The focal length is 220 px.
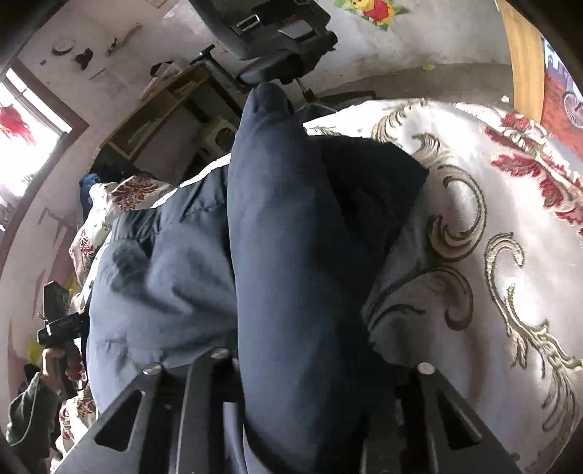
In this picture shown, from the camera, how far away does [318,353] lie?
61 millimetres

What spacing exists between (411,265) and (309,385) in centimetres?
9.8

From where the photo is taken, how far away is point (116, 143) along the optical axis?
0.619 m

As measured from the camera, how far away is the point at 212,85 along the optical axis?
4.097 ft

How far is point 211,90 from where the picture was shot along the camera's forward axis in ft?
4.225

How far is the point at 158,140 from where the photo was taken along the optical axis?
3.824 feet

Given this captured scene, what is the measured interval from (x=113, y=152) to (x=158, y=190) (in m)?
0.351

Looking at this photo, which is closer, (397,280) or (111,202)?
(397,280)

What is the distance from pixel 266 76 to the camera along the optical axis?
0.603 metres

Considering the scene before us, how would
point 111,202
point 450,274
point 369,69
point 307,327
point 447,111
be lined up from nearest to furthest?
point 307,327 < point 450,274 < point 447,111 < point 111,202 < point 369,69

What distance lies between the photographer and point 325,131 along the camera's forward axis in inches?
9.02

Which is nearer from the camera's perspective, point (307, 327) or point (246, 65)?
point (307, 327)

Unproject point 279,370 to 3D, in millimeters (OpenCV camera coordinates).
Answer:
(-2, 35, 61)

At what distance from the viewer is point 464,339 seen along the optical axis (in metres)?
0.086

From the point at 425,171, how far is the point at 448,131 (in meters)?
0.062

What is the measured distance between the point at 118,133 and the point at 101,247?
50.9 cm

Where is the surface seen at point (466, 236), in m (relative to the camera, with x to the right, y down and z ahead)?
(0.107, -0.010, 0.103)
